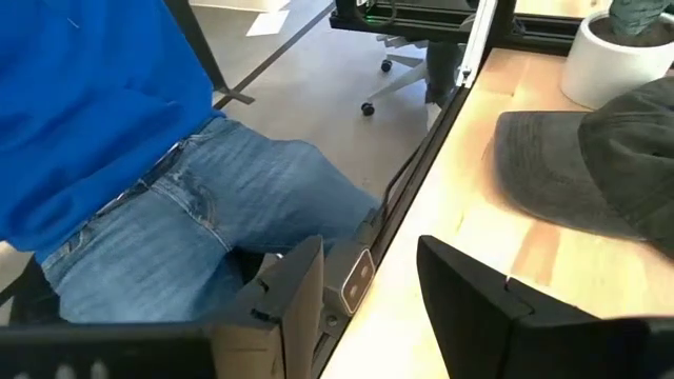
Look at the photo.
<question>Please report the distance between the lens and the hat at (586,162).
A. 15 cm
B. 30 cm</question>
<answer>B</answer>
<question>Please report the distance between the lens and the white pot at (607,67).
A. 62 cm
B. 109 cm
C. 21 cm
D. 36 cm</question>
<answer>D</answer>
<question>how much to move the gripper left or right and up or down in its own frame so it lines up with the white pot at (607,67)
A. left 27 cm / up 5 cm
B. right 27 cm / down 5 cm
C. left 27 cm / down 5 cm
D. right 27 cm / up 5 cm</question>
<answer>D</answer>
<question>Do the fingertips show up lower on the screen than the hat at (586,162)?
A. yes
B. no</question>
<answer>A</answer>
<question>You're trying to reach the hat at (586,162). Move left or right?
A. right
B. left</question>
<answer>A</answer>
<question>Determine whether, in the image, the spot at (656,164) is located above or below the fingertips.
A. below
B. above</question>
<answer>B</answer>
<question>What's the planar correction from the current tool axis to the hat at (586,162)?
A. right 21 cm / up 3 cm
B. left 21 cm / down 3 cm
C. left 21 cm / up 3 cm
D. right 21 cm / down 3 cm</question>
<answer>D</answer>
